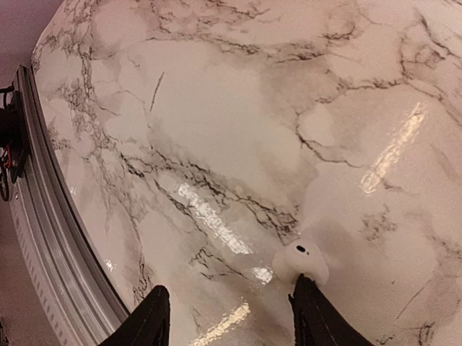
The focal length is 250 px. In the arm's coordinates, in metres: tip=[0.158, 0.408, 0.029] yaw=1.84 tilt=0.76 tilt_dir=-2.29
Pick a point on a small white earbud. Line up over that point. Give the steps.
Small white earbud: pixel (300, 257)
Spot straight below the gripper: (248, 283)
Error right in the picture ≈ 0.026 m
Error up in the picture ≈ 0.014 m
Picture right, in the arm's axes = (cos(yaw), sin(yaw)) = (cos(1.84), sin(1.84)) = (-0.266, 0.964)
Picture up, in the arm's axes = (-sin(yaw), cos(yaw)) = (-0.964, -0.266)
Move = error right × picture right + error up × picture up = 0.026 × (-0.266, 0.964) + 0.014 × (-0.964, -0.266) = (-0.020, 0.021) m
Target = tip + move = (0.158, 0.408) + (-0.020, 0.021) = (0.138, 0.429) m
Length of the move = √((-0.020)² + 0.021²) = 0.029 m
Lined up to begin with (within 0.02 m)? 0.029 ≥ 0.02, so no
